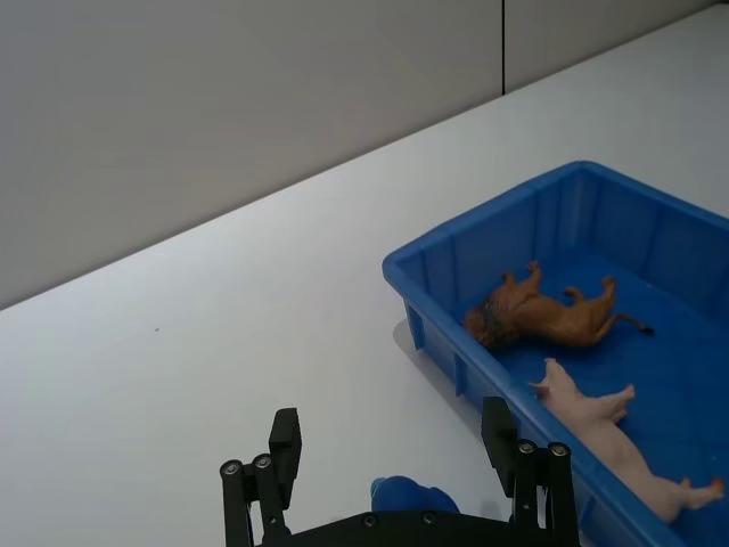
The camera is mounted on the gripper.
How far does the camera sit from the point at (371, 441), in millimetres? Around 266 millimetres
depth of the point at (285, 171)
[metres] Around 0.503 metres
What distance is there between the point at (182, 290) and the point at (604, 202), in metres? Around 0.343 metres
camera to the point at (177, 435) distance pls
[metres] Around 0.287 metres
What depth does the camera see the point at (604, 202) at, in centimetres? Around 31.2 centimetres
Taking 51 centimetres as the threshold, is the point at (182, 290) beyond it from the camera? No
